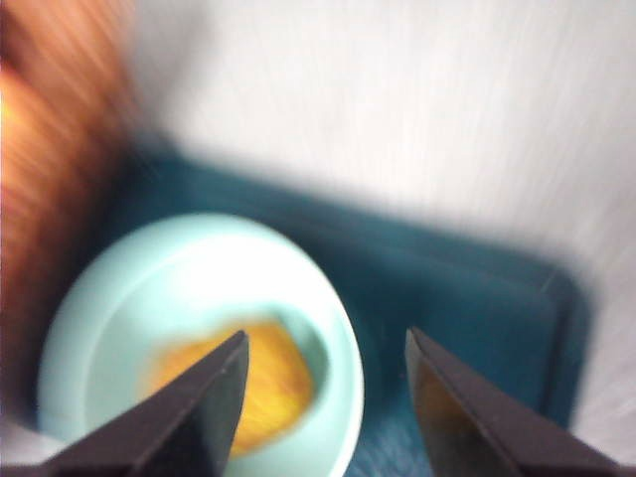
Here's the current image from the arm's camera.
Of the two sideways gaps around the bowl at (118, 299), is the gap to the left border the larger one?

No

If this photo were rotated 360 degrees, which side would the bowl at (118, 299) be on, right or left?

Left

